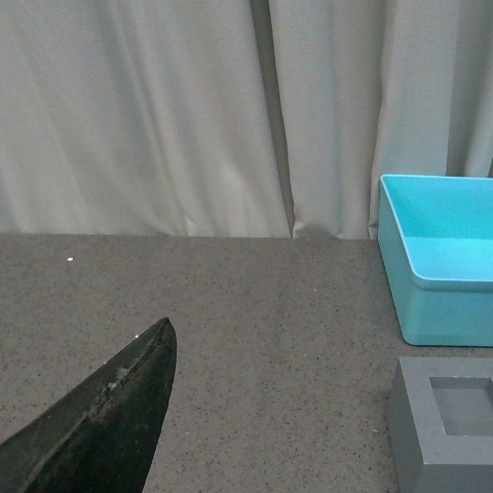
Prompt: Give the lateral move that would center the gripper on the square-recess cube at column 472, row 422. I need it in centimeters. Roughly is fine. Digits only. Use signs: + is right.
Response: 12

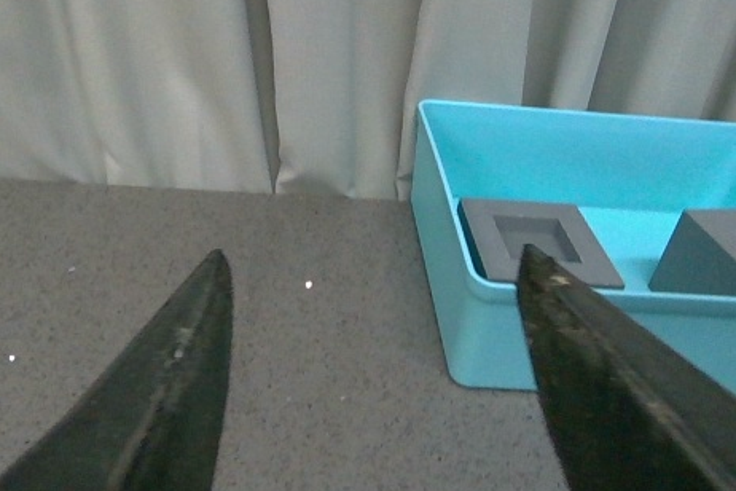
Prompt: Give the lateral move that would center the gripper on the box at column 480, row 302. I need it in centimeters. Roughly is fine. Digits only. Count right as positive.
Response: 9

